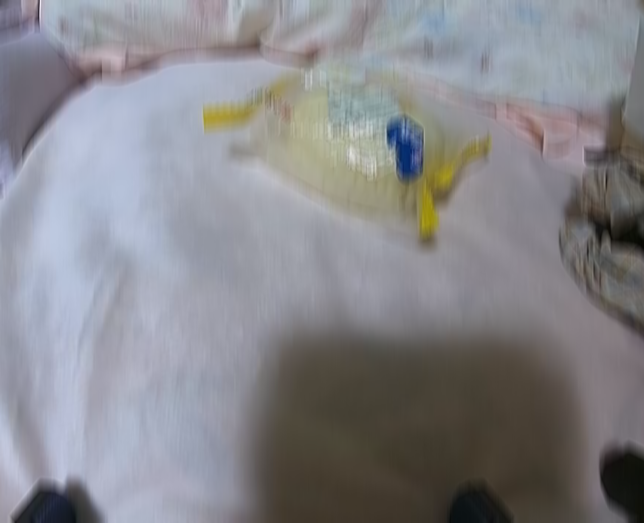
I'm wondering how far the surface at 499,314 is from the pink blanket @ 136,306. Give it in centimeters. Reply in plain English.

Straight line: 12.6 centimetres.

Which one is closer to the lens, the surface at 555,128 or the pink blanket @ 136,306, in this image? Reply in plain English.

Closer: the pink blanket @ 136,306

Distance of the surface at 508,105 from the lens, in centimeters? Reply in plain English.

The depth is 26.2 centimetres.

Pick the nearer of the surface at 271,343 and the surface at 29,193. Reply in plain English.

The surface at 271,343 is closer to the camera.

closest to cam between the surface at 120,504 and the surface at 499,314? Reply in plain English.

Going with the surface at 120,504.

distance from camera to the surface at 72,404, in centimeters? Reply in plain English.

About 11.2 centimetres.

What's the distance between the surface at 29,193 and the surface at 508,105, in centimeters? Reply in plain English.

The distance is about 27.9 centimetres.

